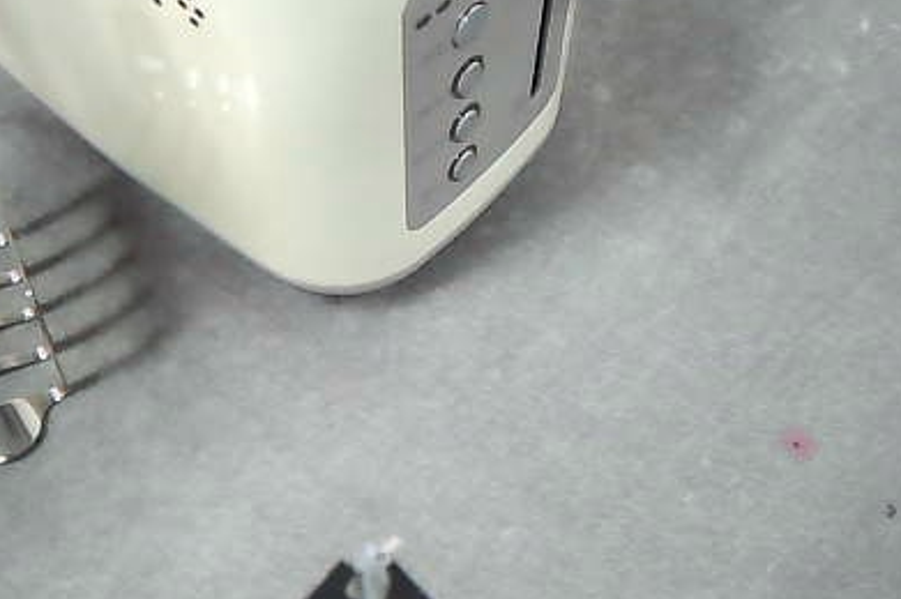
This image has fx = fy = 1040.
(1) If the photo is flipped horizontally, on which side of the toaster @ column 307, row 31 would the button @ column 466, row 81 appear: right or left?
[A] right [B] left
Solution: B
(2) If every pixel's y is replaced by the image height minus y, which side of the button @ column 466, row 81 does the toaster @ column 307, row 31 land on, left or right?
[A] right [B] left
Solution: B
